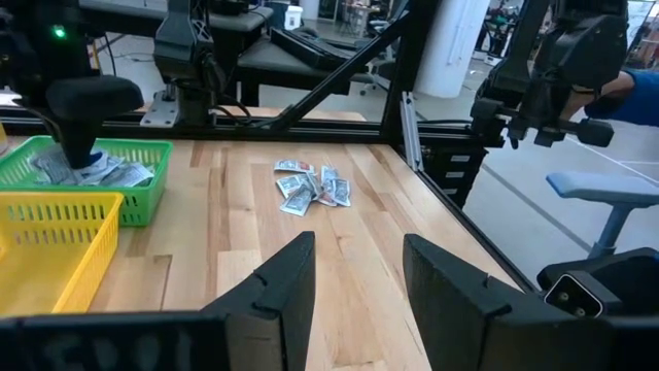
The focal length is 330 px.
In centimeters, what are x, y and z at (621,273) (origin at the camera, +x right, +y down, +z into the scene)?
(64.4, 18.9, 73.4)

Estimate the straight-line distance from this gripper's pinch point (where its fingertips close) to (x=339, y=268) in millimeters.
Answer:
254

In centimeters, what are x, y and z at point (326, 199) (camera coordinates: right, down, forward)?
(-0.7, 1.5, 46.4)

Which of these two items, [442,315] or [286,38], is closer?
[442,315]

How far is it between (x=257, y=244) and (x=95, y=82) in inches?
8.39

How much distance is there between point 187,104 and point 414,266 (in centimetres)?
54.2

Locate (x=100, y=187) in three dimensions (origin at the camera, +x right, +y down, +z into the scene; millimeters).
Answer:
(-223, -2, 318)

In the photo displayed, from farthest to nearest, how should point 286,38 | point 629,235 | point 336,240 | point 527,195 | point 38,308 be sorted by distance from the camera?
point 527,195
point 629,235
point 286,38
point 336,240
point 38,308

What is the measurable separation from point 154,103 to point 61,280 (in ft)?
1.222

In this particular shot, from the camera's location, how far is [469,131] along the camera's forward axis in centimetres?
74.9

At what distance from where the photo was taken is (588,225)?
217.5 cm

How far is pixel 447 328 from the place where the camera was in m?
0.076

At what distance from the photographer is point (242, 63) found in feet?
2.917

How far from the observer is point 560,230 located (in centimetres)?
206.6

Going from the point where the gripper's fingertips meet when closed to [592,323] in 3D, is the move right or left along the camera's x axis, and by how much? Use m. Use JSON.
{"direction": "right", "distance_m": 0.021}

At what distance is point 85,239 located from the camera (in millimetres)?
322

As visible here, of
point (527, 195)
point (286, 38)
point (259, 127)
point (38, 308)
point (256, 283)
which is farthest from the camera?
point (527, 195)

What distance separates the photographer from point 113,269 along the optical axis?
30.8 centimetres

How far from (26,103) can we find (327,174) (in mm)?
352

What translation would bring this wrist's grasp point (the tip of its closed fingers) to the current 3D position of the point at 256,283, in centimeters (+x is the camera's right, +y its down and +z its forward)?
(-2.6, 0.1, -3.9)

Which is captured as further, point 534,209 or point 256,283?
point 534,209

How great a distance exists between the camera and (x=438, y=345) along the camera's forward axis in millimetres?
80

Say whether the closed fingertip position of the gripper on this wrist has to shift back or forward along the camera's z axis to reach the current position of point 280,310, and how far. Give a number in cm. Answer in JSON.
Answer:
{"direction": "back", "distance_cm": 5.0}

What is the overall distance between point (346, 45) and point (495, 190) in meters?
1.812

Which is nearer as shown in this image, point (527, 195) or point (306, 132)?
point (306, 132)

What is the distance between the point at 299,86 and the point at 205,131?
424 millimetres

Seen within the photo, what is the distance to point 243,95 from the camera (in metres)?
0.933
